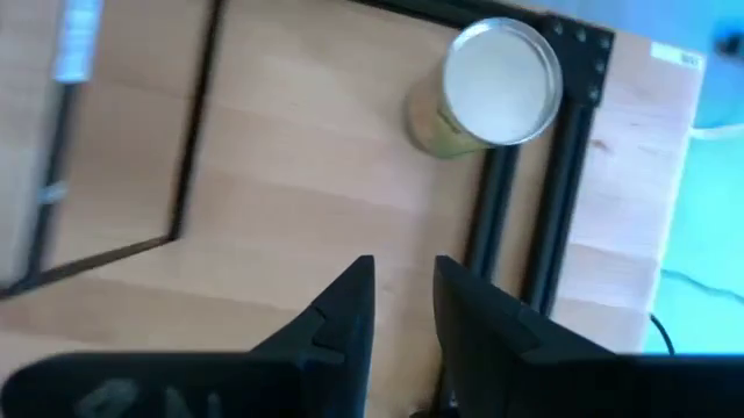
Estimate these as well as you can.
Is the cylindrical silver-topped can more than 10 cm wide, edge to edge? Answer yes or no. No.
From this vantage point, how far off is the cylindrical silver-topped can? Approximately 21.3 cm.
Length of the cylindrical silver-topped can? Approximately 11.2 cm.
